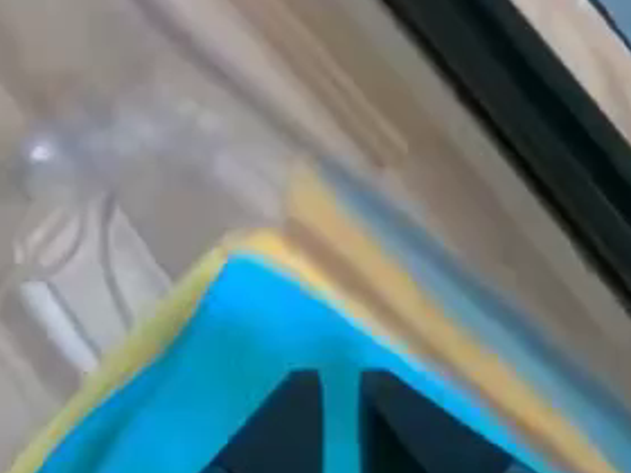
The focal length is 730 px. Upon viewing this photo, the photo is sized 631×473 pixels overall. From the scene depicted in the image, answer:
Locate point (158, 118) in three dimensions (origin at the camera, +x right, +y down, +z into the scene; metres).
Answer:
(-0.043, -0.032, 0.201)

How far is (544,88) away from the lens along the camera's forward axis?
188 mm

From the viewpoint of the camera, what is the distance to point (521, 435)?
192 mm

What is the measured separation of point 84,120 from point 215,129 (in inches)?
1.44

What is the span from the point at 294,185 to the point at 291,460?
0.130 meters

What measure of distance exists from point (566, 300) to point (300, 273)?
0.231 ft

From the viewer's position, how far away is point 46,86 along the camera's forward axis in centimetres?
20.1

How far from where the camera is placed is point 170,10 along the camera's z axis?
0.203m

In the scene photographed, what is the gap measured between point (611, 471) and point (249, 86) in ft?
0.460

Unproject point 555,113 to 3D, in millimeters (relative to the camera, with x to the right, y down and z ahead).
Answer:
(60, -31, 188)

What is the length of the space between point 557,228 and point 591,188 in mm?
15

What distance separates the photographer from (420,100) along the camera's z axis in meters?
0.200

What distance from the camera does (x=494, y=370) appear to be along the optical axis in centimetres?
19.4

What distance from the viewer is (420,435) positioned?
0.081 meters

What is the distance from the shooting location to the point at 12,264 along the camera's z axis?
196 mm

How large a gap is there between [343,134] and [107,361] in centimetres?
8.9

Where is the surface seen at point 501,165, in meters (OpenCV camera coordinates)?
(0.049, -0.019, 0.198)

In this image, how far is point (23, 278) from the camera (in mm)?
196
